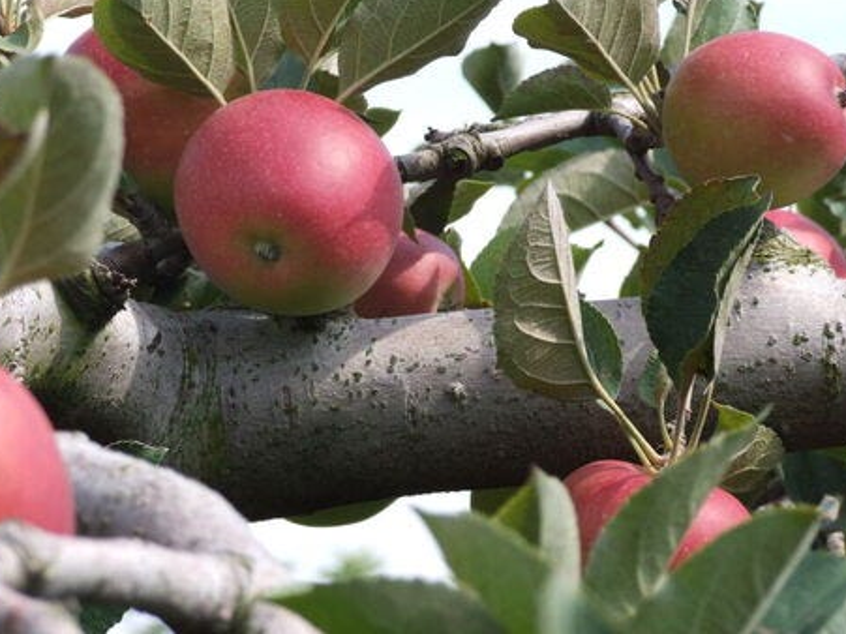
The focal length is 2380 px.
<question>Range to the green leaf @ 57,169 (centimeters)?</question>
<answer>56.2 centimeters</answer>
